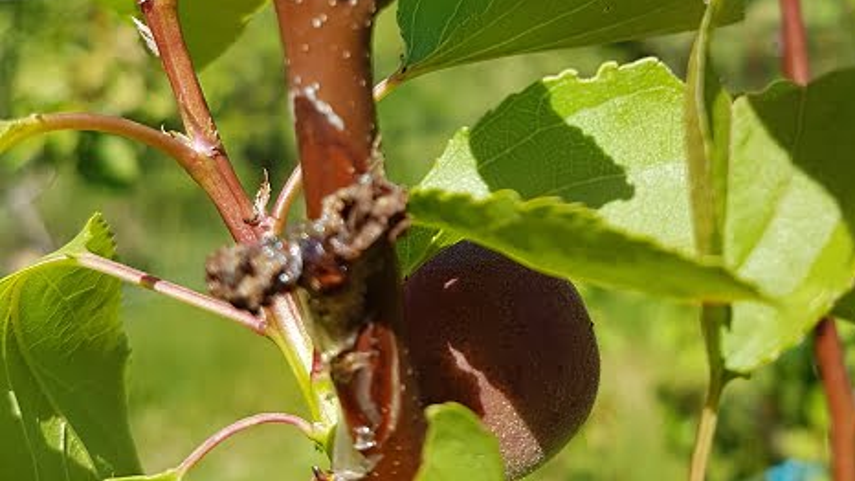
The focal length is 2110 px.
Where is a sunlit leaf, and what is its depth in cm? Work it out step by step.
Location: (582, 184)
Endpoints: (446, 151), (747, 290)
Span in the image = √((747 − 446)² + (290 − 151)²) = 332 px
Physical span ≈ 5.3 cm
Distance = focal length × physical span ÷ span in the image = 2110 × 5.3 ÷ 332 = 33.7 cm
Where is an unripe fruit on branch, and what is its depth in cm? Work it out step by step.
Location: (503, 349)
Endpoints: (433, 256), (571, 437)
Span in the image = √((571 − 433)² + (437 − 256)²) = 228 px
Physical span ≈ 3.8 cm
Distance = focal length × physical span ÷ span in the image = 2110 × 3.8 ÷ 228 = 35.2 cm
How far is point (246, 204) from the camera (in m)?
0.336
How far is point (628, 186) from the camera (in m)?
0.335
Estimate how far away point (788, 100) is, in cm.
30.3
